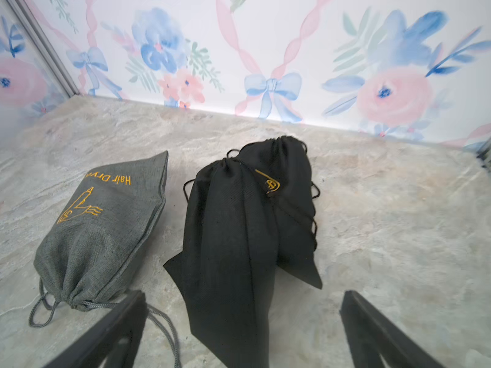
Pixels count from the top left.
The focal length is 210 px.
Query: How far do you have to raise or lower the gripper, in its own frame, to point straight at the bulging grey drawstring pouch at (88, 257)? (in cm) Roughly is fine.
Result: You'd move 13 centimetres down.
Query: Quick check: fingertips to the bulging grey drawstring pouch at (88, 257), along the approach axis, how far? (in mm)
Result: About 151 millimetres, forward only.
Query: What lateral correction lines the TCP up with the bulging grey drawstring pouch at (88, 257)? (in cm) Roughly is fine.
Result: 22 centimetres to the left or so.
